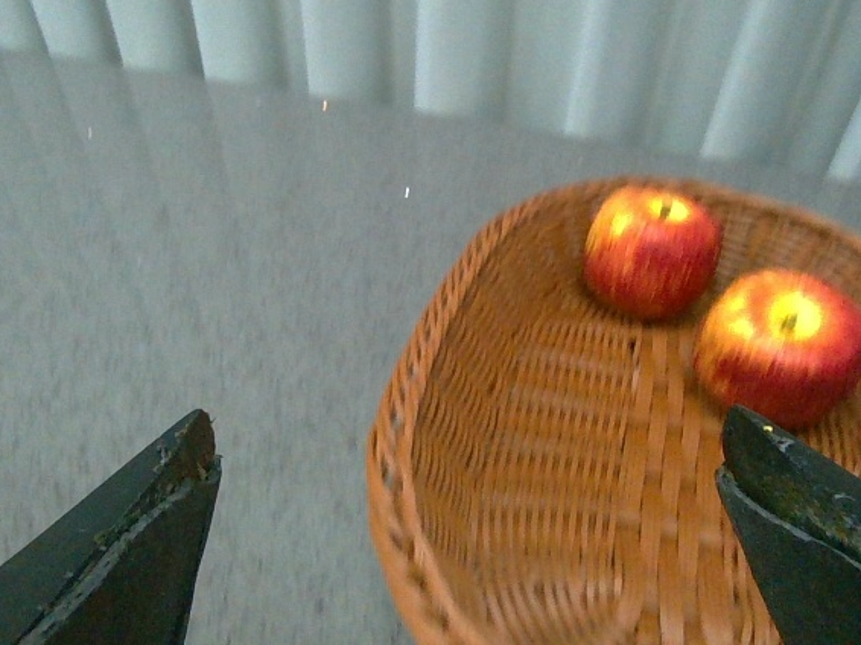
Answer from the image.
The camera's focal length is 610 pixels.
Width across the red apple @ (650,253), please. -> roughly 6.9 cm
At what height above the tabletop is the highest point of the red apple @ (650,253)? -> roughly 8.3 cm
